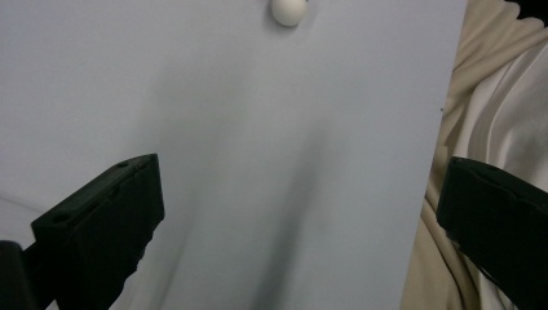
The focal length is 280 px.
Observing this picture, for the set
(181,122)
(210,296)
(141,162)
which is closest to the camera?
(141,162)

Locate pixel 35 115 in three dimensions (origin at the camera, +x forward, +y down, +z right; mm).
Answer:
(196, -28, -168)

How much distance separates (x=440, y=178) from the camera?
0.24m

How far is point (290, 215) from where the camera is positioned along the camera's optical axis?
0.19 m

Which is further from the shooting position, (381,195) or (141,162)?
(381,195)

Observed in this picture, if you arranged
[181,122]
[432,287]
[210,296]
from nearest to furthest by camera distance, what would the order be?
[210,296]
[181,122]
[432,287]

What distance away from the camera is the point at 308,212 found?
0.618 ft

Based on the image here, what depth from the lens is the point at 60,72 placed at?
0.20 metres

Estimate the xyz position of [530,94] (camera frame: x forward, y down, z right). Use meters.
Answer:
(0.233, -0.050, 0.217)

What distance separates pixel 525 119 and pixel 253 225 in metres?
0.23

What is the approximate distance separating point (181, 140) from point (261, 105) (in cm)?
6.1

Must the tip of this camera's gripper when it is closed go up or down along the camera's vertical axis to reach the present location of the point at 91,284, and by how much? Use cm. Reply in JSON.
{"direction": "down", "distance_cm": 2.1}

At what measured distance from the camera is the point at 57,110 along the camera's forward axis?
0.20 m

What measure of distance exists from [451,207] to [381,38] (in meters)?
0.17

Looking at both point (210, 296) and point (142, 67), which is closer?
point (210, 296)

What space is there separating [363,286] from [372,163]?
8.2cm

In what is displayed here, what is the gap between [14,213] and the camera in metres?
0.18

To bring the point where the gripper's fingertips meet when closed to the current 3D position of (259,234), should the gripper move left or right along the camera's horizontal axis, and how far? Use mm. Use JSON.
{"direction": "left", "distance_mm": 20}

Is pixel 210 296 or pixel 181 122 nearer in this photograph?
pixel 210 296

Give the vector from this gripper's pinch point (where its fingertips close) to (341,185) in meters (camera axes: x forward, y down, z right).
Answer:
(0.080, 0.014, 0.037)

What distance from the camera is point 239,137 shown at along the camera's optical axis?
0.20 metres

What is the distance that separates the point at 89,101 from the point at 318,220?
18.2 cm

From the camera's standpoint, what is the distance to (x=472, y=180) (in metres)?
0.08

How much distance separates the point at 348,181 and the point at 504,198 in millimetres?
127

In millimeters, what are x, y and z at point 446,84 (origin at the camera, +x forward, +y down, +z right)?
(209, -53, 131)

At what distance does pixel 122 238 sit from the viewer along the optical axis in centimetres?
7.1

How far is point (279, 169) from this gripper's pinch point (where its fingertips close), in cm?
8.1
